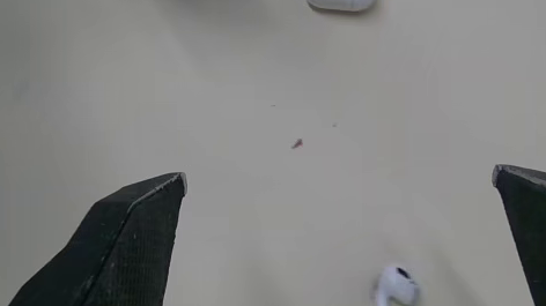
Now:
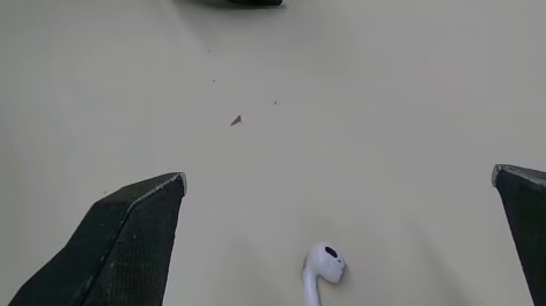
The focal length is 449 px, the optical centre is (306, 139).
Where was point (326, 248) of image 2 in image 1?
[398, 269]
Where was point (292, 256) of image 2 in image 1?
[362, 278]
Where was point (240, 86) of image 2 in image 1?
[299, 109]
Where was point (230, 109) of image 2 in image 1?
[288, 133]
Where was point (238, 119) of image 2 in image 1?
[299, 143]
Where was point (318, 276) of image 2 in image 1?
[391, 298]
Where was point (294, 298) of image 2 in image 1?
out of view
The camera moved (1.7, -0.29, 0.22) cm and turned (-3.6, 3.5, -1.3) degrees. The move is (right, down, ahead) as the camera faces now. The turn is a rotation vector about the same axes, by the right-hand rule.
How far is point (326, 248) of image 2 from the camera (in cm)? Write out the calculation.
Match in image 1: (398, 269)
Lens distortion: small
Corrected for the turn = (398, 269) rotated by (3.6, -3.5, 1.3) degrees = (366, 239)
Parallax in x = 366 - 326 = 40 px
Pixels from centre = 366 - 306 = 60 px
Depth = (focal length * move right - pixels from centre * move ahead) / parallax = (449 * 1.7 - 60 * 0.22) / 40 = (763.3 - 13.2) / 40 = 750.1 / 40 = 18.8 cm
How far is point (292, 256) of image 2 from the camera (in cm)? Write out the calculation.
Match in image 1: (362, 278)
Lens distortion: small
Corrected for the turn = (362, 278) rotated by (3.6, -3.5, 1.3) degrees = (331, 248)
Parallax in x = 331 - 292 = 39 px
Pixels from centre = 331 - 306 = 25 px
Depth = (focal length * move right - pixels from centre * move ahead) / parallax = (449 * 1.7 - 25 * 0.22) / 39 = (763.3 - 5.5) / 39 = 757.8 / 39 = 19.4 cm
